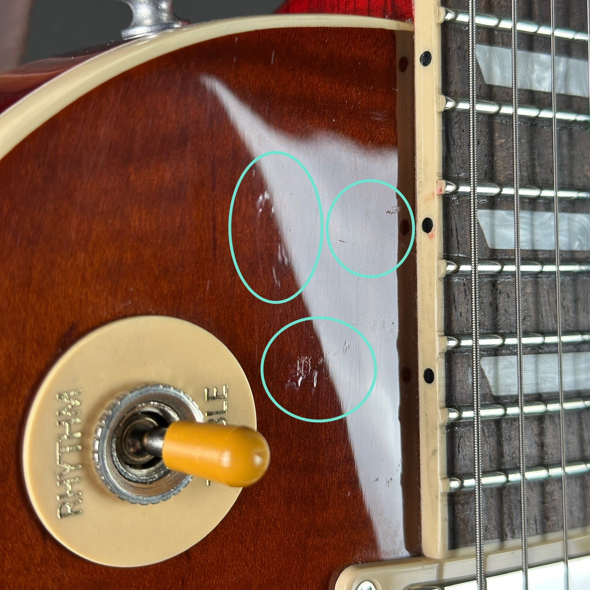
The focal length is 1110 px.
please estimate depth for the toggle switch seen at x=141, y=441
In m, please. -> It's 0.161 meters away.
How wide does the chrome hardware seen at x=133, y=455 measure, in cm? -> I'd estimate 1.7 centimeters.
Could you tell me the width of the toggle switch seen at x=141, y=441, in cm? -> I'd say 3.7 centimeters.
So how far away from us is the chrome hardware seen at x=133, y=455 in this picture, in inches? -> About 6.4 inches from the camera.
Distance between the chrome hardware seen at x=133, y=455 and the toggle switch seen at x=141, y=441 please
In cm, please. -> They're about 0.3 centimeters apart.
